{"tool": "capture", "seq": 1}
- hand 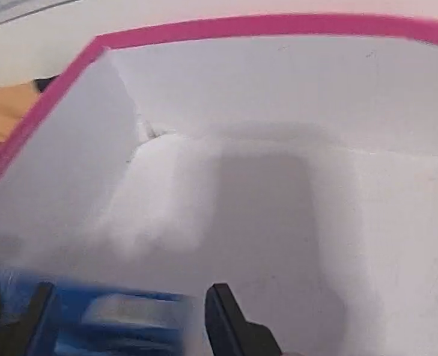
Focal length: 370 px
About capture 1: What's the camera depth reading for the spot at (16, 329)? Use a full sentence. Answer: The estimated depth of the spot at (16, 329) from the camera is 80 mm.
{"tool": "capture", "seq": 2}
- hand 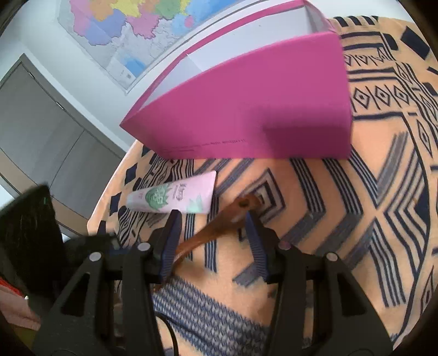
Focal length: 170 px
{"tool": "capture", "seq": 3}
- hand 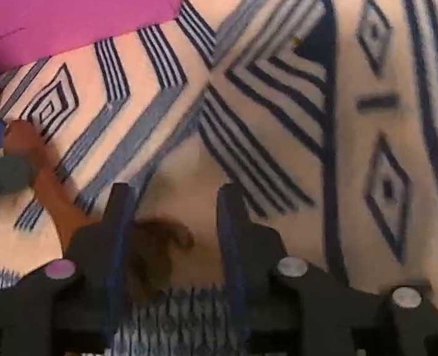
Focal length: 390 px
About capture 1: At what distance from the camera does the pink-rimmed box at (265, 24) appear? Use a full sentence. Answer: The depth of the pink-rimmed box at (265, 24) is 209 mm.
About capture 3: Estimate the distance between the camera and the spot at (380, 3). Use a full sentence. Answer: The spot at (380, 3) lies at roughly 140 mm from the camera.
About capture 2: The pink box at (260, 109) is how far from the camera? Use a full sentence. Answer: Seen from the camera, the pink box at (260, 109) lies at a depth of 111 mm.
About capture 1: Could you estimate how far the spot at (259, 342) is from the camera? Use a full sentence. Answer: The camera sees the spot at (259, 342) at a depth of 89 mm.
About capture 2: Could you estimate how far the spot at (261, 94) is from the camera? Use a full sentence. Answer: The image puts the spot at (261, 94) at a depth of 98 mm.
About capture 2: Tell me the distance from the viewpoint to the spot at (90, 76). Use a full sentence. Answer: The estimated depth of the spot at (90, 76) from the camera is 613 mm.
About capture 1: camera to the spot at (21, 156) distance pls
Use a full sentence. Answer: Seen from the camera, the spot at (21, 156) lies at a depth of 196 mm.
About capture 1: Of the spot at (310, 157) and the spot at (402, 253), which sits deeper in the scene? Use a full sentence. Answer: For the spot at (310, 157) versus the spot at (402, 253), the deeper object is the spot at (310, 157).
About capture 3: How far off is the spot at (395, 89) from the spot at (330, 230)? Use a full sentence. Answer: In the real scene, the spot at (330, 230) and the spot at (395, 89) are separated by 55 mm, point to point.
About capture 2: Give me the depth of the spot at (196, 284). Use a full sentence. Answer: The camera sees the spot at (196, 284) at a depth of 129 mm.
